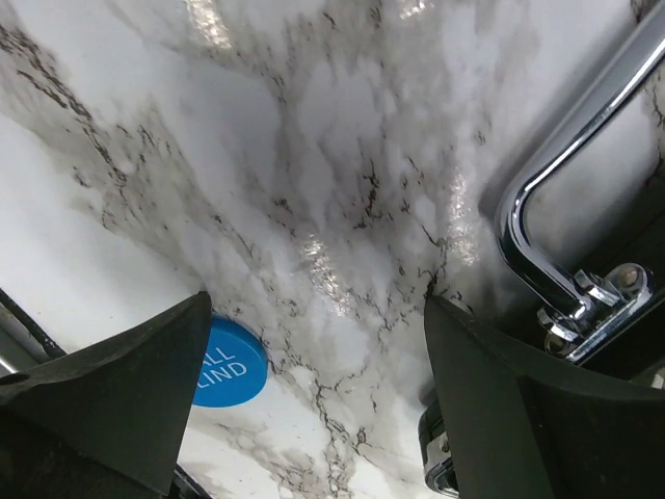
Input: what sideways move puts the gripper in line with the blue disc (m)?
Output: 0.035 left
